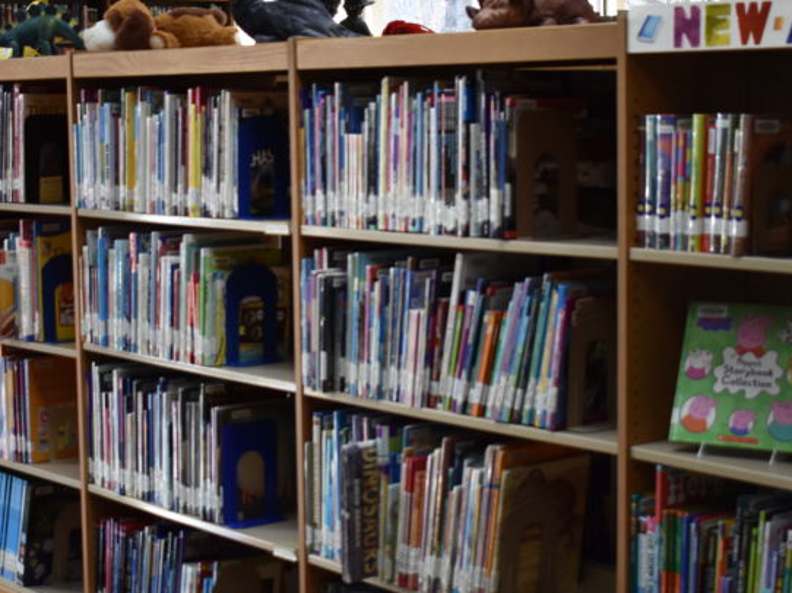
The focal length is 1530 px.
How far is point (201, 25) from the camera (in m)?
4.551
